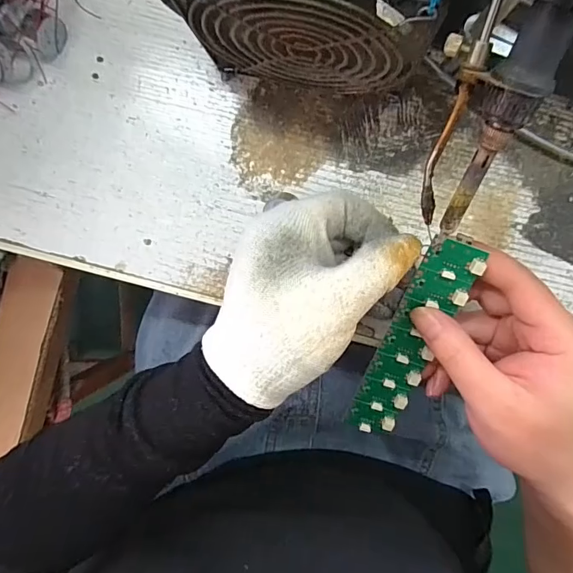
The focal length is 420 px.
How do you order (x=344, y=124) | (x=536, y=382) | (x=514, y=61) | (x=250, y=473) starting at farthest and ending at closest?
(x=250, y=473), (x=344, y=124), (x=536, y=382), (x=514, y=61)

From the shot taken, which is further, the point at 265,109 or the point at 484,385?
the point at 265,109

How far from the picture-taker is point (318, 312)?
196 mm

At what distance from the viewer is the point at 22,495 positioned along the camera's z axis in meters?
0.266

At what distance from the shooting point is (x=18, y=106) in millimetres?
291

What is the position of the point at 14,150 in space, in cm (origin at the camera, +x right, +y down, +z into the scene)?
(-18.0, -9.1, 29.4)

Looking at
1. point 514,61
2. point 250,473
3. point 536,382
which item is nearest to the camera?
point 514,61

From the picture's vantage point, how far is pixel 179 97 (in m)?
0.284

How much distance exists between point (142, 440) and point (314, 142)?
205 mm

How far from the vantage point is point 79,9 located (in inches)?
10.91

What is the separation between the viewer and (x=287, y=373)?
204 mm

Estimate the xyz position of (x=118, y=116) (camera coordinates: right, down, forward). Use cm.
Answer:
(-11.1, -11.4, 28.7)

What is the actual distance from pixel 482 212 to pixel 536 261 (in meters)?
0.049

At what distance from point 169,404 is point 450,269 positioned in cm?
16.2

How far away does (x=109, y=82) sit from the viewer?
0.285 m

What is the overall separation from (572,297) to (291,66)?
0.236 meters

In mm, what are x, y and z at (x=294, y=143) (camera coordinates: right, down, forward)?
(6, -96, 279)

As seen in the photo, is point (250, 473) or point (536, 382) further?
point (250, 473)

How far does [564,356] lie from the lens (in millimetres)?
197

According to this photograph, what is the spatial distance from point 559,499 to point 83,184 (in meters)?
0.344

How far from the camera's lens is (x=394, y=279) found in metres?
0.196

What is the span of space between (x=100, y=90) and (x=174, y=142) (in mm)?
59

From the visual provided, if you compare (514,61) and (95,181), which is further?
(95,181)
